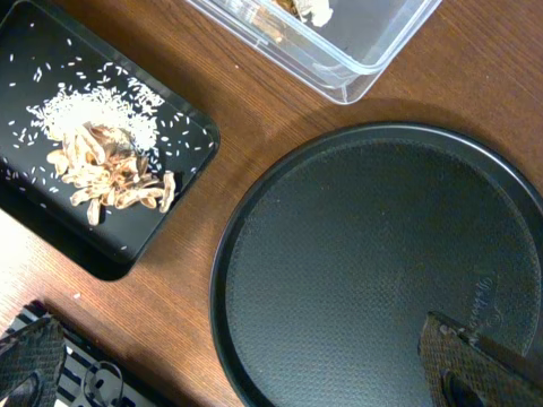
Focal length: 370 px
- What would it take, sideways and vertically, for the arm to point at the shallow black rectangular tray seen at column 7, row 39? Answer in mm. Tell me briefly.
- Approximately 246mm left and 61mm up.
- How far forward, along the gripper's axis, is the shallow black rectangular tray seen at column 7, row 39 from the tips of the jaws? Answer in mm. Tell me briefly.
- I'd say 339mm.
